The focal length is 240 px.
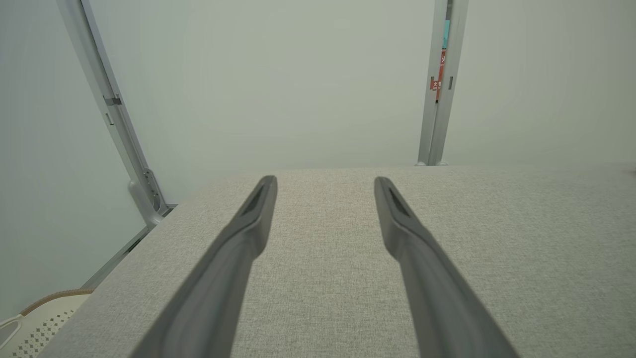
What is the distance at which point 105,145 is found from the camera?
68.2 centimetres

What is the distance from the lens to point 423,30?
0.623m

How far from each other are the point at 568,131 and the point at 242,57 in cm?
98.6

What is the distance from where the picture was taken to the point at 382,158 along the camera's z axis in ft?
2.603

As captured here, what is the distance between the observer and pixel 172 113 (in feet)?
2.570

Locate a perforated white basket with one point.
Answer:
[29, 323]

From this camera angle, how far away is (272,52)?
678mm

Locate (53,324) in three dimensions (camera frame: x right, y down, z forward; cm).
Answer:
(-55.4, 32.1, 46.9)

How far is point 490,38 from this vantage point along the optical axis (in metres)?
0.615

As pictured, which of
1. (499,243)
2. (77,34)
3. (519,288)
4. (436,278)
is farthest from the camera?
(77,34)

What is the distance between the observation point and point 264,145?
80.7cm

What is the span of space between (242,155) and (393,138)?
502mm

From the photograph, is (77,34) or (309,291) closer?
(309,291)

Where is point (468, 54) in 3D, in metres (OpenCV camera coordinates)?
(0.405, -0.314, 0.637)

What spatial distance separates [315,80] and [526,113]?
24.36 inches

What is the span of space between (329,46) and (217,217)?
535mm

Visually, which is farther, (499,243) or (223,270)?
(499,243)

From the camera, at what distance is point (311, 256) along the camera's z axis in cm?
28.2
